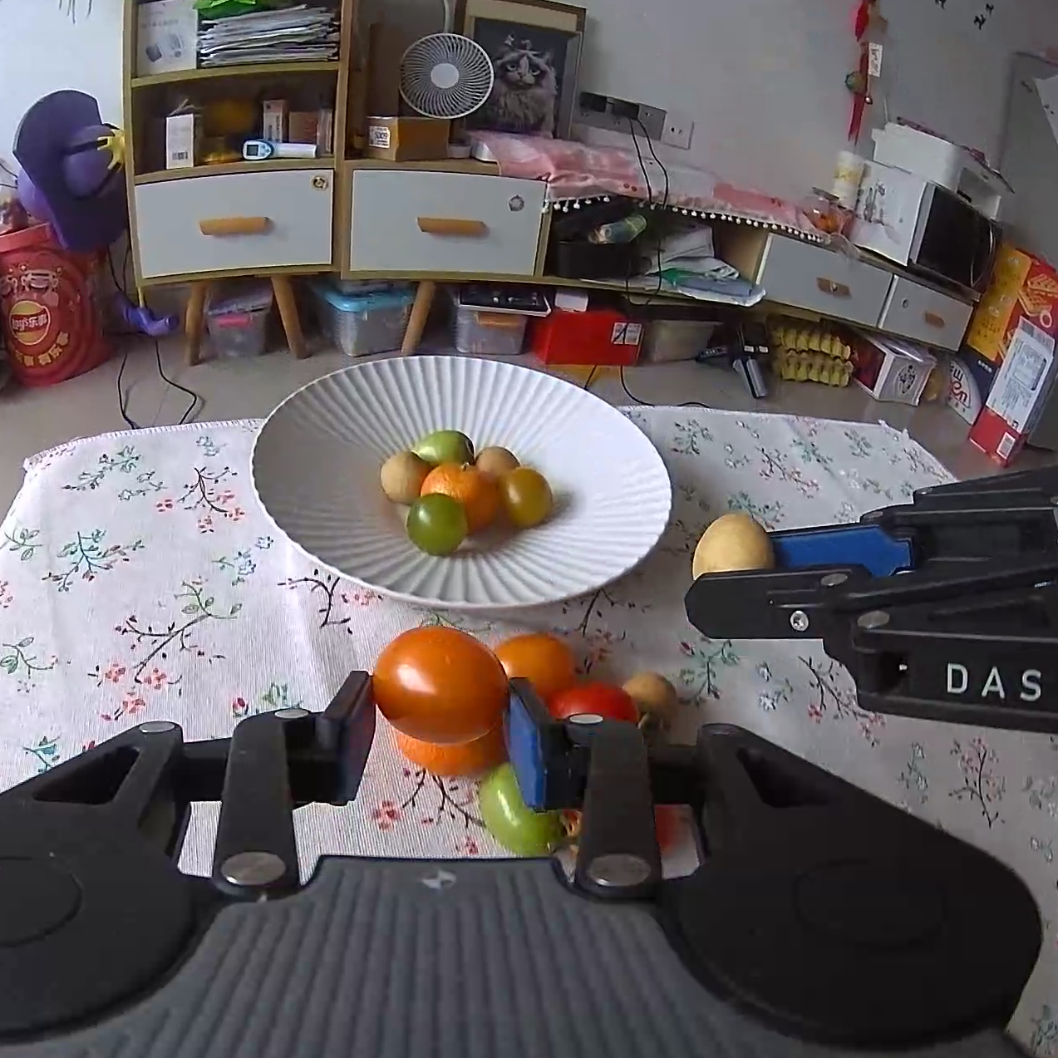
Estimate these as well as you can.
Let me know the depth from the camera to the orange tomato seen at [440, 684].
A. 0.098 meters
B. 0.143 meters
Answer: B
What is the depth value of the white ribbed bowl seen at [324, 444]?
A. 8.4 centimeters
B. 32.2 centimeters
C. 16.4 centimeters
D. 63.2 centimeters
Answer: B
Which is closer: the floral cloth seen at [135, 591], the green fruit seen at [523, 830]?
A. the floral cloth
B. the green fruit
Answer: B
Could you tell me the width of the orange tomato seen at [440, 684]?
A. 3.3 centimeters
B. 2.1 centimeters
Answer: A
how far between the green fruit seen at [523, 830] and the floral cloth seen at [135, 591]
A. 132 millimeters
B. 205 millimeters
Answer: B
